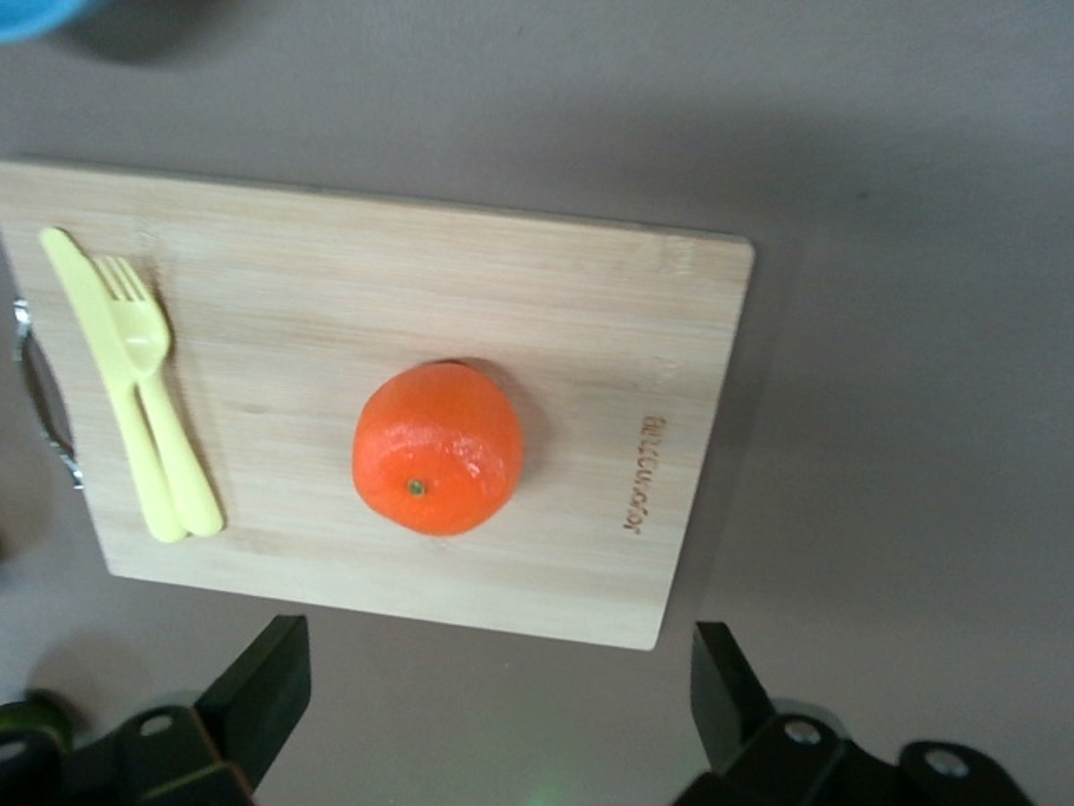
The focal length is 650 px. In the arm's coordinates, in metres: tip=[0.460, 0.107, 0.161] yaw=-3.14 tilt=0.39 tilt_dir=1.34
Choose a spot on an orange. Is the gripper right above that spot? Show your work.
Orange: pixel (438, 435)
Spot straight below the gripper: (549, 392)
Error right in the image ~ -0.040 m
Error up in the image ~ 0.004 m
Image right, in the arm's axes = (cos(yaw), sin(yaw)) = (cos(-3.14), sin(-3.14)) = (-1.000, -0.002)
Image up, in the arm's axes = (-sin(yaw), cos(yaw)) = (0.002, -1.000)
Move = error right * image right + error up * image up = -0.040 * (-1.000, -0.002) + 0.004 * (0.002, -1.000) = (0.040, -0.004) m
New position = tip + move = (0.460, 0.107) + (0.040, -0.004) = (0.500, 0.103) m
Distance to move = sqrt(0.040**2 + (-0.004)**2) = 0.040 m
Lined up (within 0.02 m)? 0.040 >= 0.02, so no
